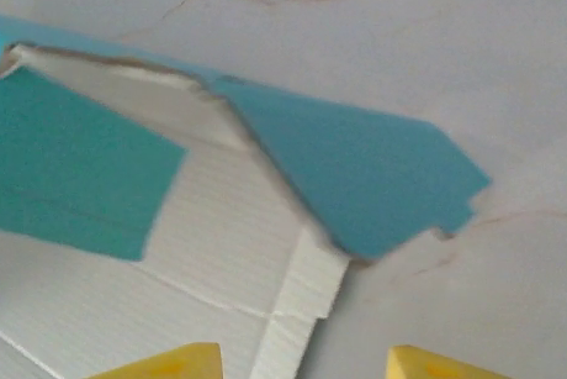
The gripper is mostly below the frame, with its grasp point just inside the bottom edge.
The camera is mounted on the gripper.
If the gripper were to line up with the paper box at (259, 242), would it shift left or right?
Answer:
Left
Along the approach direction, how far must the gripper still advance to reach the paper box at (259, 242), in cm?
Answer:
Approx. 9.4 cm
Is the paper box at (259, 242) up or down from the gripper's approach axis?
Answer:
Down
